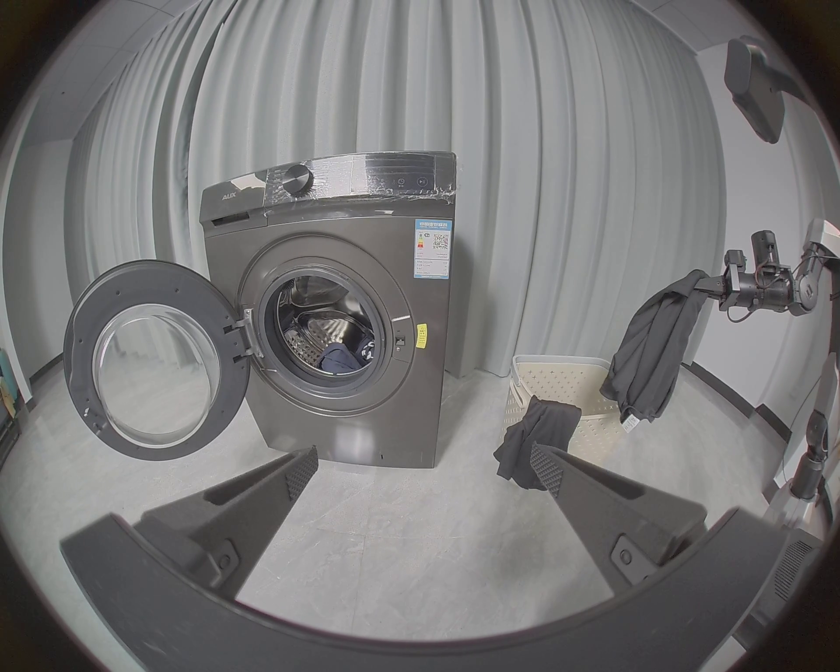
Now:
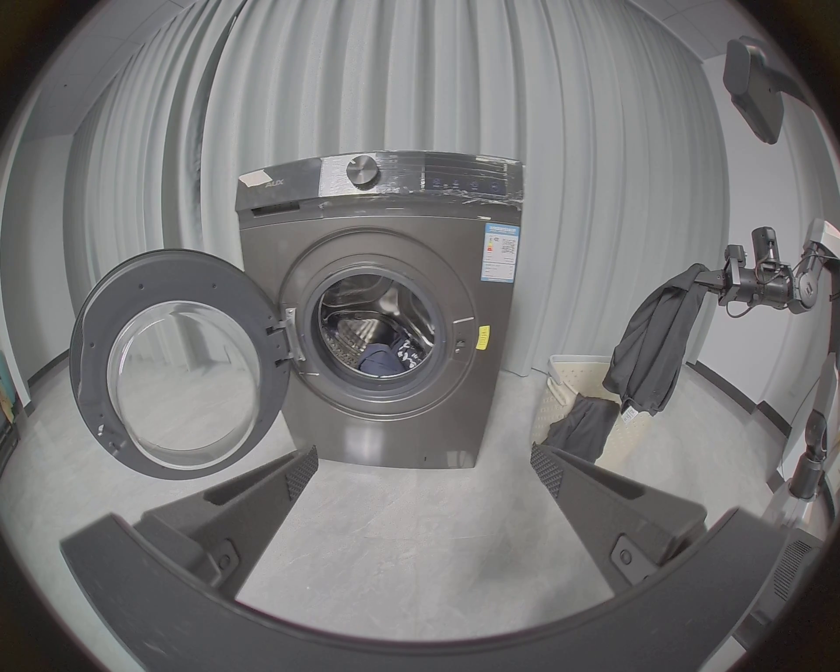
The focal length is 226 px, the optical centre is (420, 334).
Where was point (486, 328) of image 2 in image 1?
[423, 327]
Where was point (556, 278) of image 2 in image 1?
[534, 276]
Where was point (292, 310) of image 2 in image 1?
[249, 310]
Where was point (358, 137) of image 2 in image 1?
[329, 141]
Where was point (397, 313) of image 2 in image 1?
[361, 312]
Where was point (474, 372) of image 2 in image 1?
[417, 370]
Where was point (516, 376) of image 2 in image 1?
[494, 376]
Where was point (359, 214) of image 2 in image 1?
[298, 219]
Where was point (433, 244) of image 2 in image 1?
[364, 244]
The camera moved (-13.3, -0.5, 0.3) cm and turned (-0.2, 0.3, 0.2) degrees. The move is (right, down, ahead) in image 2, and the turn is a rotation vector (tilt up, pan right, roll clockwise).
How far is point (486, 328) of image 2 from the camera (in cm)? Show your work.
Match in image 1: (423, 327)
Lens distortion: small
With the camera's turn undone = (423, 327) rotated by (0.2, -0.3, -0.2) degrees = (422, 326)
Shift in x = 422 - 486 = -64 px
Pixels from centre = 422 - 420 = 2 px
Depth = (focal length · move right - pixels from centre · move ahead) / shift = (226 · (-13.3) - 2 · 0.3) / (-64) = (-3005.8 - 0.6) / (-64) = -3006.4 / (-64) = 47.0 cm
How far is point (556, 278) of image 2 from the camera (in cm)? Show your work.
Match in image 1: (534, 276)
Lens distortion: too large to triangulate
Depth ≈ 101.6 cm
